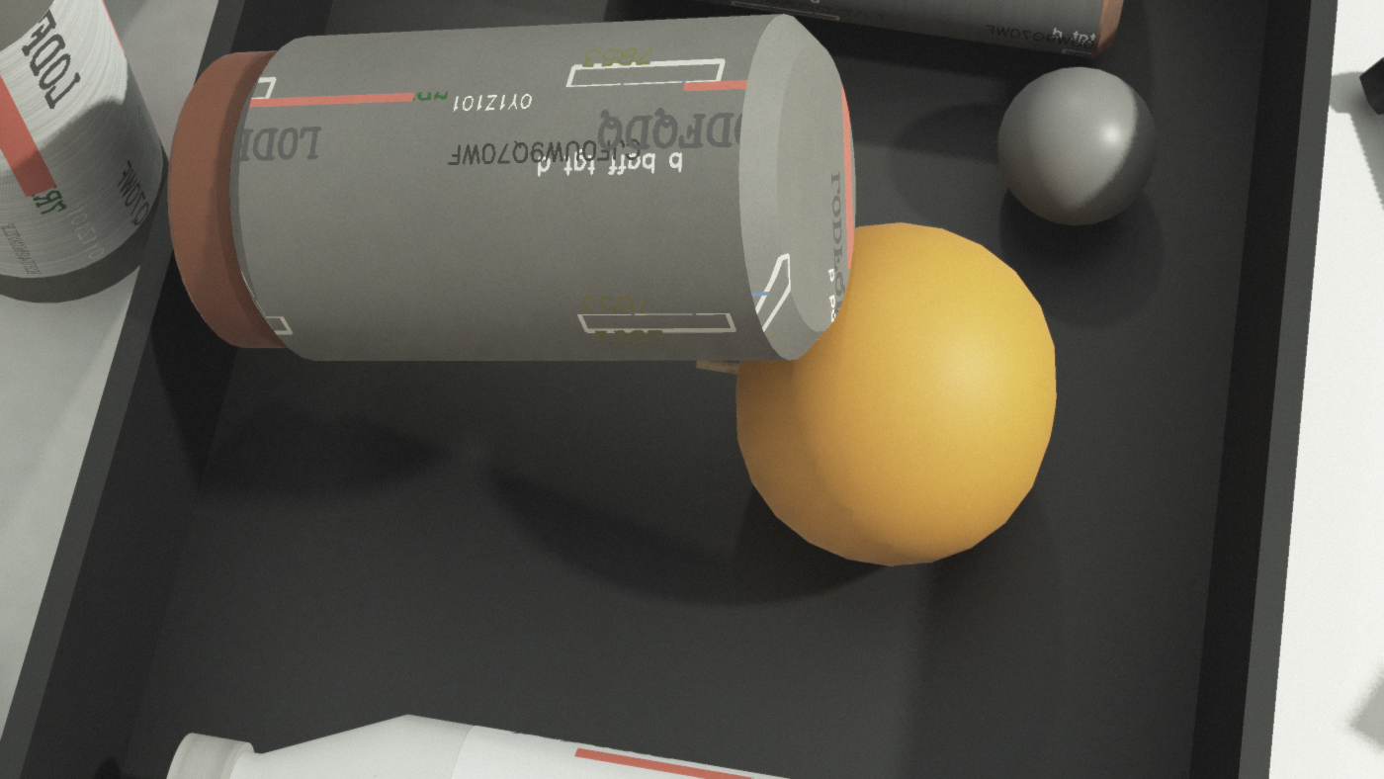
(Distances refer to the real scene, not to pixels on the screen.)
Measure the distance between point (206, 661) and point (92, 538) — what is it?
0.233ft

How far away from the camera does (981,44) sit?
0.677 metres

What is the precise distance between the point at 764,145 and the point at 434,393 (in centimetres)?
16.2

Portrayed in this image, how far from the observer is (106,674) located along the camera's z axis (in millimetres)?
575

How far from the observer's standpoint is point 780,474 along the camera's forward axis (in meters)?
0.571

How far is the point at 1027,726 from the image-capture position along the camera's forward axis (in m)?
0.602

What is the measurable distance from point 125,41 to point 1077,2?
0.832 feet

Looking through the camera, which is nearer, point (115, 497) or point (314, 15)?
point (115, 497)

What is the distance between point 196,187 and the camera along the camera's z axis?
54.5cm

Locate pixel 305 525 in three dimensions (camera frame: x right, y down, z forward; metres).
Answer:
(-0.095, 0.033, 0.624)

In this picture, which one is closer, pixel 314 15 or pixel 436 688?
pixel 436 688

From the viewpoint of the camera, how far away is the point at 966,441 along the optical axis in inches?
21.93

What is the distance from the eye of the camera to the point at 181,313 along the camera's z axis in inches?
23.19

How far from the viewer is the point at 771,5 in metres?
0.658

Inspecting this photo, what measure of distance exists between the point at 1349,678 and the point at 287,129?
0.282 meters

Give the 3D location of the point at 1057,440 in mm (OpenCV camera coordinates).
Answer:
(91, 13, 631)

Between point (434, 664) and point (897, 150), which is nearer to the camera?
point (434, 664)

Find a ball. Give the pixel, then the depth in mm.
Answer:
[1077, 145], 622 mm
